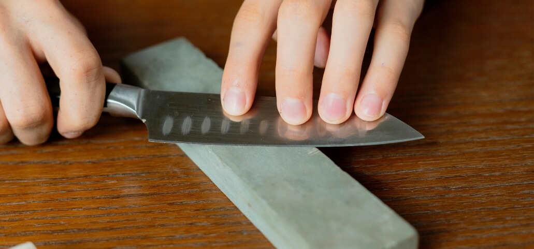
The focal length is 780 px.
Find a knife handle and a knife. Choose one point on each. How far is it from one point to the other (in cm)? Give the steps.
Knife handle: at (111, 101), depth ≈ 37.1 cm
Knife: at (240, 128), depth ≈ 34.7 cm
Difference in the image plane ≈ 6.3 cm
Depth difference = 37.1 - 34.7 = 2.4 cm
Straight-line distance = √(difference in the image plane² + depth difference²) = √(6.3² + 2.4²) = 6.7 cm
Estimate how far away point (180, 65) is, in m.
0.41
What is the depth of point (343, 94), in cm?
34.2
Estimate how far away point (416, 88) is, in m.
0.41
